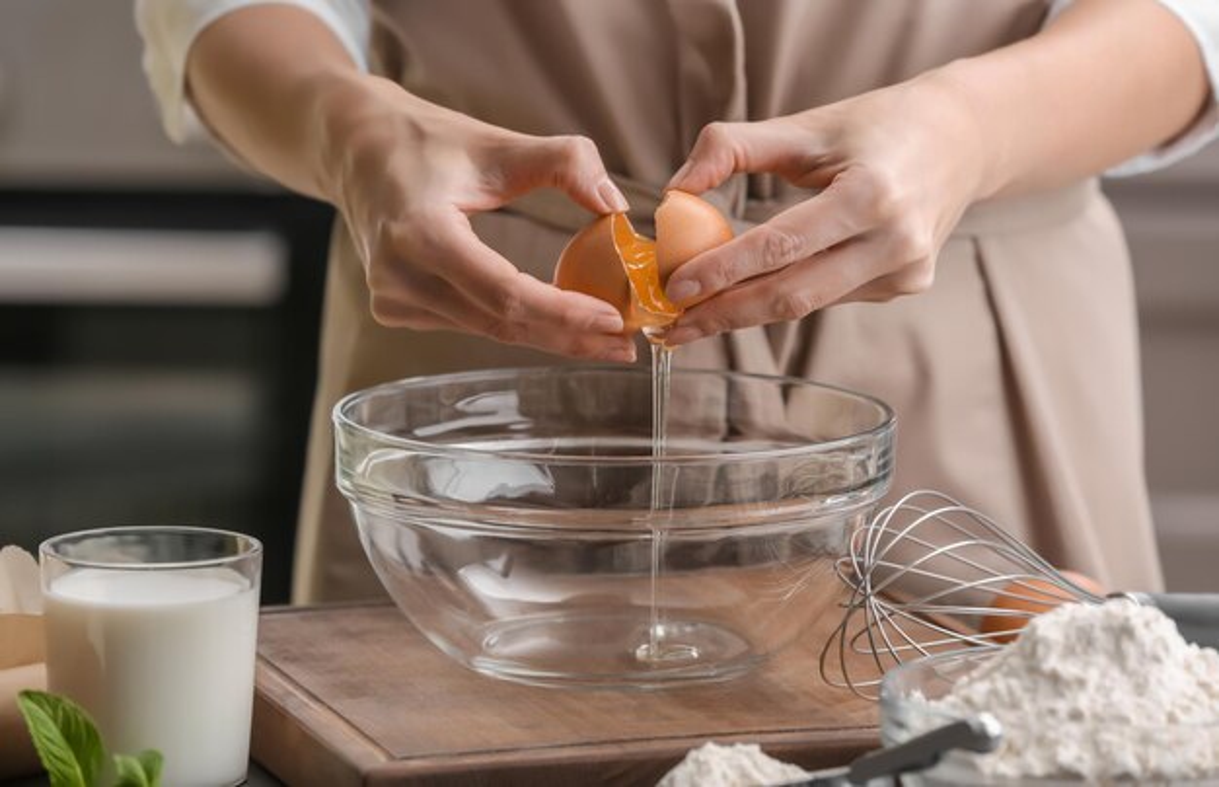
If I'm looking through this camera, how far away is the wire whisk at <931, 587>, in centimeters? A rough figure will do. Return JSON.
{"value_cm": 134}
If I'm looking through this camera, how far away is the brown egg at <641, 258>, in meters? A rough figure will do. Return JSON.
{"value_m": 1.18}
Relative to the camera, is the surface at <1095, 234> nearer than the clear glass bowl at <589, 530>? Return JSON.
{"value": false}
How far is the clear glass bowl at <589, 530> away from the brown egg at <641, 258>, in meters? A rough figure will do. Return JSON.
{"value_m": 0.11}
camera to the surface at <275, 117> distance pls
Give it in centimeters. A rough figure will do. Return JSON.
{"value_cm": 136}
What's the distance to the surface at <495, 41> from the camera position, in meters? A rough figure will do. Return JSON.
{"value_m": 1.38}
